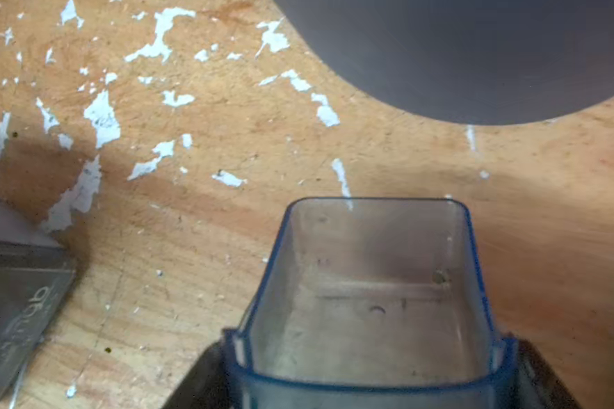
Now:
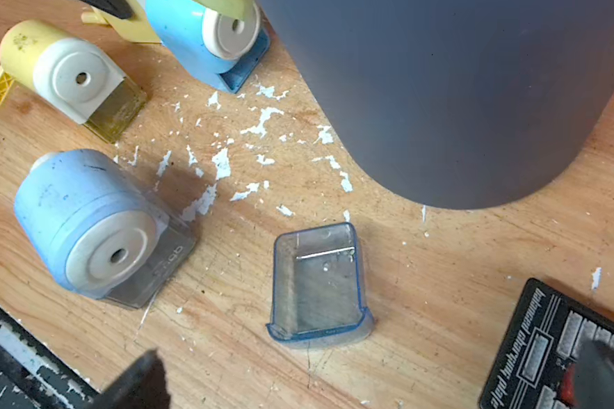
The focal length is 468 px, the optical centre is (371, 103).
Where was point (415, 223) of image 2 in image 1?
[460, 159]
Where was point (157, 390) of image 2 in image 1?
on the gripper
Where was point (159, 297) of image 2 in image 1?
[31, 375]
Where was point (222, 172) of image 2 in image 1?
[105, 134]
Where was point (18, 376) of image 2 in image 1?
out of view
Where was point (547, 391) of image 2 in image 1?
out of view
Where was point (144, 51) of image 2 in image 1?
out of view
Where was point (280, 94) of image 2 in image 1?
out of view
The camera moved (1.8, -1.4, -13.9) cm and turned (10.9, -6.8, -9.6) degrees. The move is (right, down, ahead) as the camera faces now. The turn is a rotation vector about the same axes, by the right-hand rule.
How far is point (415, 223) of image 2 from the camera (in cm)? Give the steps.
Match in image 1: (460, 159)
Lens distortion: small, but non-square pixels can throw off triangulation
Depth by eye ~ 29.9 cm
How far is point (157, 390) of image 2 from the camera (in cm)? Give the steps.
Match in image 1: it moves with the camera, so can't triangulate
Depth by eye ~ 9.2 cm
